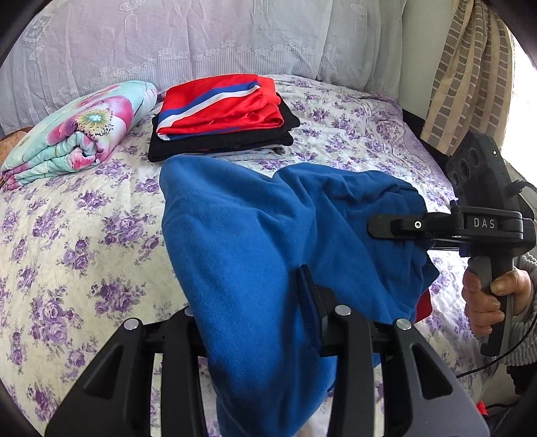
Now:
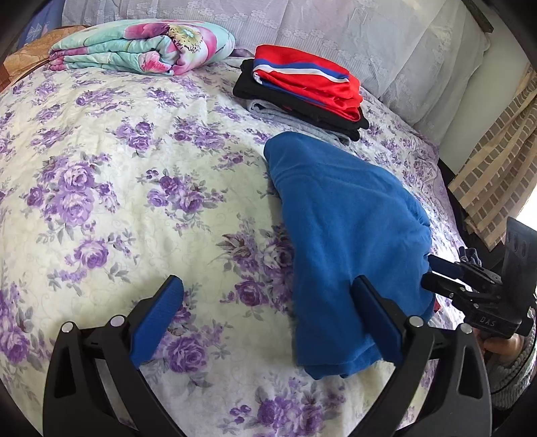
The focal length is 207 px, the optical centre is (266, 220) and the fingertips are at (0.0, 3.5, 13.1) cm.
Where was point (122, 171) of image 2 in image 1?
[77, 293]
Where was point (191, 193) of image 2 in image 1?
[122, 294]
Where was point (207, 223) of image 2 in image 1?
[136, 317]
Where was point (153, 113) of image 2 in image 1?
[85, 225]
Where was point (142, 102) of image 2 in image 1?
[75, 218]
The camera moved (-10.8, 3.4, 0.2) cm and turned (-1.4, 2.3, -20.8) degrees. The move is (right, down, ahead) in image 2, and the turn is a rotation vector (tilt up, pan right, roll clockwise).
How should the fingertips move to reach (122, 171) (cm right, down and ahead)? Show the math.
Match in image 1: (77, 293)
Lens distortion: too large to triangulate
Estimated depth ≈ 12.5 cm
Right of the camera ≈ -10.9 cm
Down from the camera ≈ -3.7 cm
From the fingertips = (right, down, depth) - fingertips = (-10.9, -3.7, 12.5) - (0.0, 3.5, 13.1) = (-10.9, -7.2, -0.6) cm
Would closing now pinch that exact spot? no
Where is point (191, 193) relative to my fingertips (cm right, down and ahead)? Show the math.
Match in image 1: (122, 294)
Lens distortion: too large to triangulate
Estimated depth ≈ 15.1 cm
Right of the camera ≈ -5.8 cm
Down from the camera ≈ -2.1 cm
From the fingertips = (right, down, depth) - fingertips = (-5.8, -2.1, 15.1) - (0.0, 3.5, 13.1) = (-5.8, -5.6, 2.0) cm
Would closing now pinch that exact spot? no
